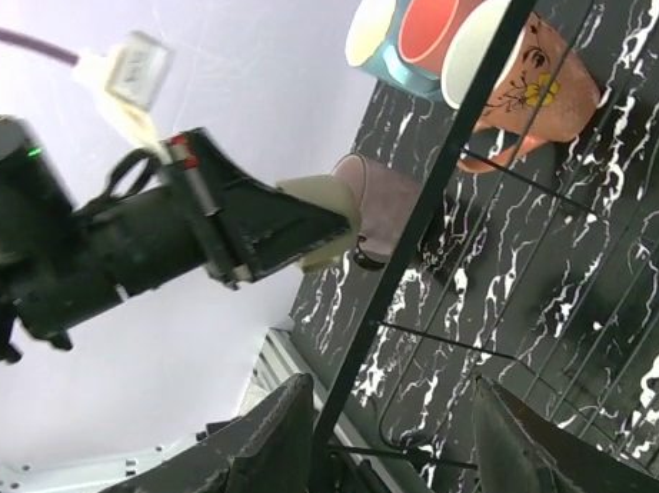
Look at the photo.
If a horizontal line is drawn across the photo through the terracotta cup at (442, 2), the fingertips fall below it.
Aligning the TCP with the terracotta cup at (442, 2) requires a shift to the right.
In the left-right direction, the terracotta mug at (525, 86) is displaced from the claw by 3.5 inches right.
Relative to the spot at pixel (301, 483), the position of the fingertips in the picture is higher.
